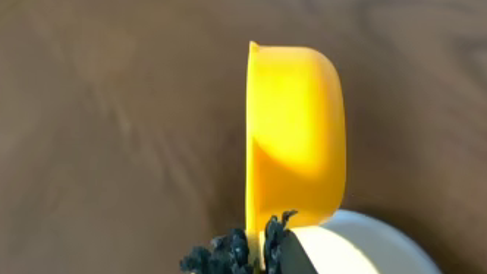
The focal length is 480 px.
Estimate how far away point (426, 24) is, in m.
0.41
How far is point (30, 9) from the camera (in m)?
0.81
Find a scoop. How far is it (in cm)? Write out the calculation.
Pixel: (292, 153)
Edge pixels: (247, 138), (346, 139)
Size in pixels = √((346 - 247)² + (139 - 138)²) = 99 px
Actual size ≈ 3.0 cm
Depth = focal length · actual size / size in pixels = 480 · 3.0 / 99 = 14.5 cm
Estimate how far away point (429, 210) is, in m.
0.32
